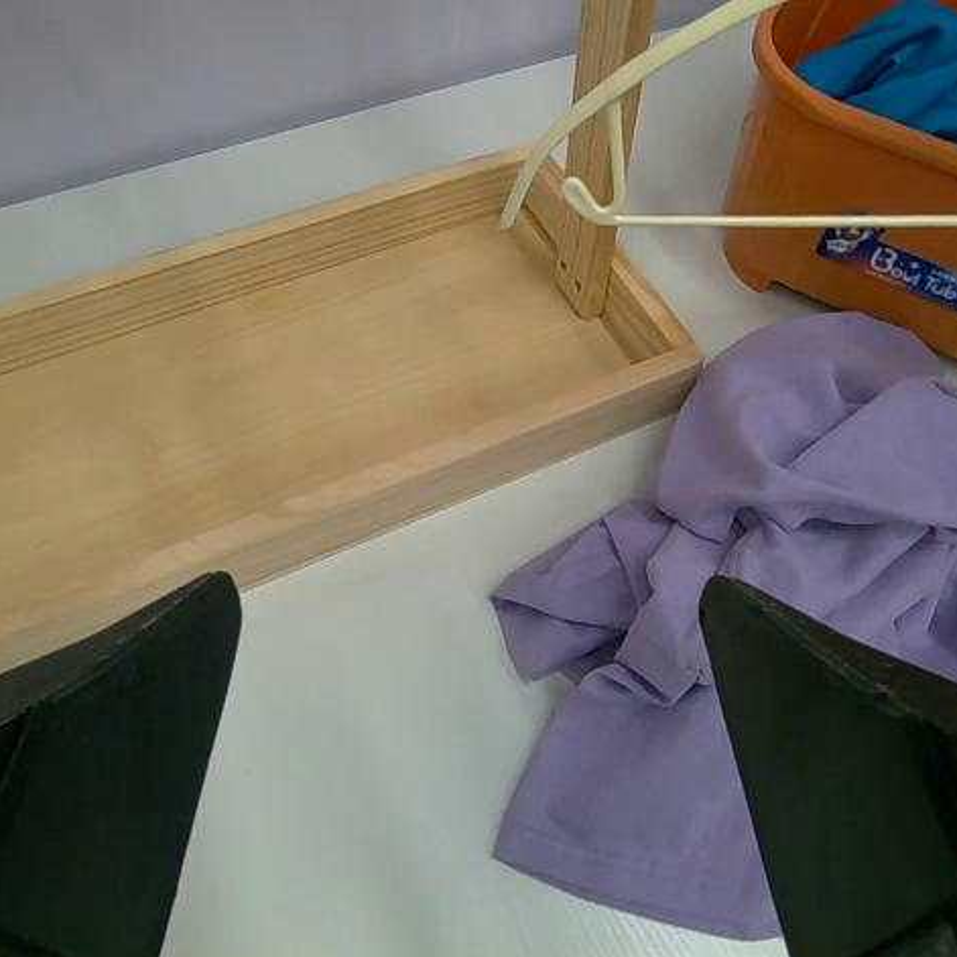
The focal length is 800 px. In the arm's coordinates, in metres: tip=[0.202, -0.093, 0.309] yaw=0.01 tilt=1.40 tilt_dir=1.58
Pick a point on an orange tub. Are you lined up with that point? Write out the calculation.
Orange tub: pixel (815, 153)
Where the gripper would land, going straight down: (469, 828)
Offset right in the image ≈ 0.204 m
Offset up in the image ≈ 0.363 m
Image right, in the arm's axes = (cos(yaw), sin(yaw)) = (cos(0.01), sin(0.01)) = (1.000, 0.010)
Image up, in the arm's axes = (-sin(yaw), cos(yaw)) = (-0.010, 1.000)
Move = offset right × image right + offset up × image up = 0.204 × (1.000, 0.010) + 0.363 × (-0.010, 1.000) = (0.200, 0.365) m
Goal = tip + move = (0.202, -0.093) + (0.200, 0.365) = (0.402, 0.272) m
Distance to move = √(0.200² + 0.365²) = 0.416 m
Lined up (within 0.02 m)? 0.416 ≥ 0.02, so no
